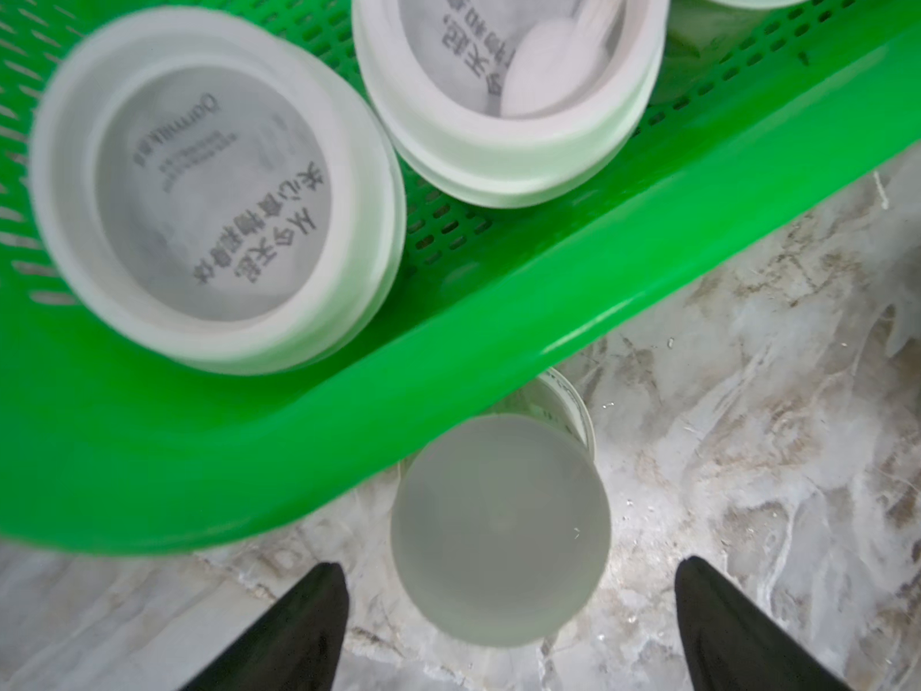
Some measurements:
1. Which is nearer the gripper, the yogurt cup @ x=219, y=193 or the green basket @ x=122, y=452?
green basket
